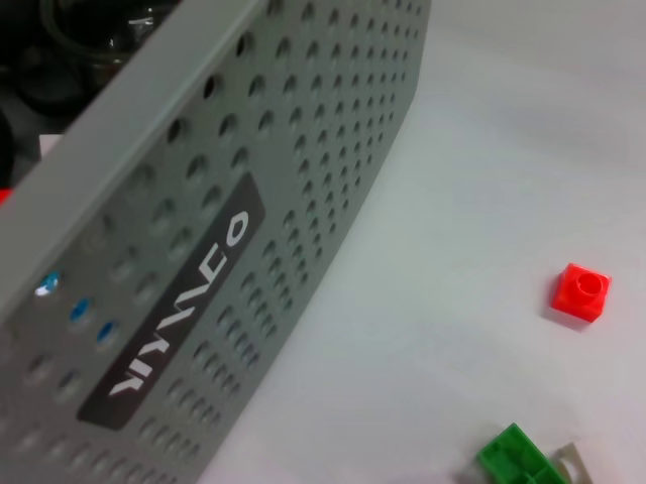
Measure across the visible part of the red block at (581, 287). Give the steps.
True size: about 1.8 cm
Endpoints: (571, 315), (588, 270)
Apparent size = sqrt((588 - 571)^2 + (315 - 270)^2) = 48 px
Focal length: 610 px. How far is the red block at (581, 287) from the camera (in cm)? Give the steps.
Depth = focal length * true size / apparent size = 610 * 1.8 / 48 = 22.9 cm
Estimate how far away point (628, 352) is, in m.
0.221
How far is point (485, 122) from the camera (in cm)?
26.6
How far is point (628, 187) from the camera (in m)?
0.249
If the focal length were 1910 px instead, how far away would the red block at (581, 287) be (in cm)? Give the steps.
Depth = focal length * true size / apparent size = 1910 * 1.8 / 48 = 71.6 cm
